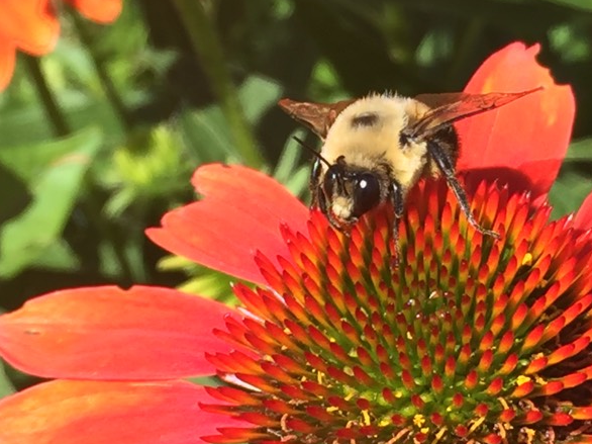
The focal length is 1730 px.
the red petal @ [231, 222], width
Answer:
1.1cm.
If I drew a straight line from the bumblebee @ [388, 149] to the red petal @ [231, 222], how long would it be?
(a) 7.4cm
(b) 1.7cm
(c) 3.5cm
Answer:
b
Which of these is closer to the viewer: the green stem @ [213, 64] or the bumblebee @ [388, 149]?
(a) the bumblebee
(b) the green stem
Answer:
a
